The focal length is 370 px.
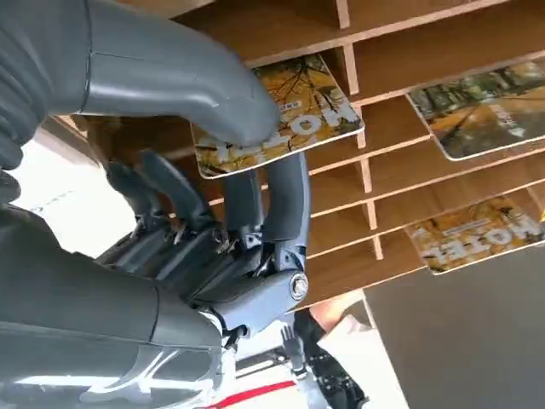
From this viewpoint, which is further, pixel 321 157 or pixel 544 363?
pixel 544 363

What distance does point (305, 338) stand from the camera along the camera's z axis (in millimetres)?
2055

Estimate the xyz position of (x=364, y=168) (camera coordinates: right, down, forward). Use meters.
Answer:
(0.043, -0.017, 0.174)

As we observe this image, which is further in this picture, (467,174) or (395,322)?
(395,322)

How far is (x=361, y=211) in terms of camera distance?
8.04 inches

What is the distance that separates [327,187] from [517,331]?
0.206 m

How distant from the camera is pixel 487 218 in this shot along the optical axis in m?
0.184

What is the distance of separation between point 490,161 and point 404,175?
40 mm

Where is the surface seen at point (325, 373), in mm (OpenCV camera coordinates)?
(282, 898, 1940)

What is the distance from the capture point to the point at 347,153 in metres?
0.167

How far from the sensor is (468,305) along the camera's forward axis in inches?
11.73

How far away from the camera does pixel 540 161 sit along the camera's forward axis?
18.9 centimetres

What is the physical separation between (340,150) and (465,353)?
0.211 m

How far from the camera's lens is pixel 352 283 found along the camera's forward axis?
220 mm

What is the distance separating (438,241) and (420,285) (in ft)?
0.505

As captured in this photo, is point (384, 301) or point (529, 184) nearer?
point (529, 184)

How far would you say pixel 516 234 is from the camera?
17.4 centimetres

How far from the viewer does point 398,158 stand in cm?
18.6

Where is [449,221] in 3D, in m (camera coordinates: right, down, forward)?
(0.092, 0.009, 0.190)

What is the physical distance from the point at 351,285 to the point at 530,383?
0.508 ft
